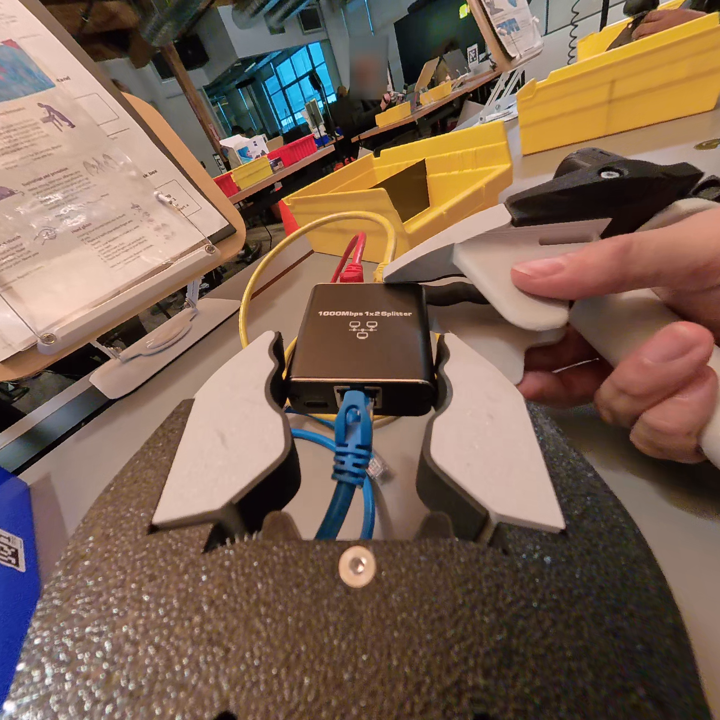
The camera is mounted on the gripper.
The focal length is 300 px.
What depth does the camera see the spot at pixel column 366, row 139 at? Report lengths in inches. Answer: approximately 124.9 in
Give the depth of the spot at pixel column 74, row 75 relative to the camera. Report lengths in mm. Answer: approximately 358 mm
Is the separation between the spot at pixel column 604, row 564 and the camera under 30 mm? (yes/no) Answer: no
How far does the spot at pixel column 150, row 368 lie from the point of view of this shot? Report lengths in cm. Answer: approximately 42.2 cm
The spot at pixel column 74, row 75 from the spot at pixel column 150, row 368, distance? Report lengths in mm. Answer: approximately 357 mm
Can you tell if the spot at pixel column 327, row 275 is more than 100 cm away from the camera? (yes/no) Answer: no
